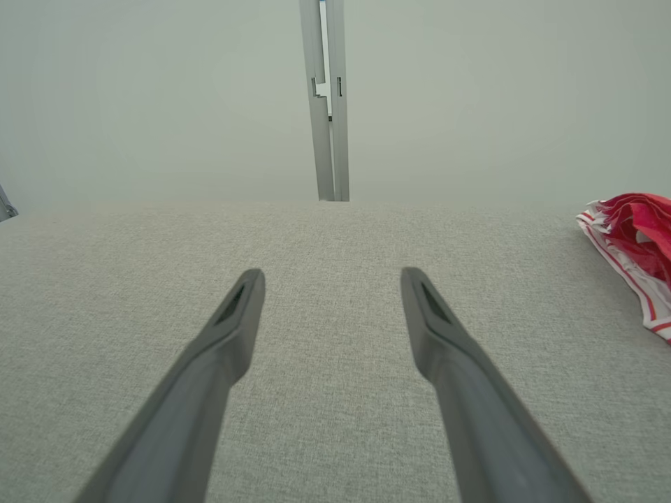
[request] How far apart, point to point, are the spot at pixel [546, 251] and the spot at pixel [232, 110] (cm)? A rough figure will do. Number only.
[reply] 67
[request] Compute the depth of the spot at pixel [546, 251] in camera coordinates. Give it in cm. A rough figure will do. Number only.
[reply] 34
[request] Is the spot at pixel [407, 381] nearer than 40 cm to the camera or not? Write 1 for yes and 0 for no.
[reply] 1
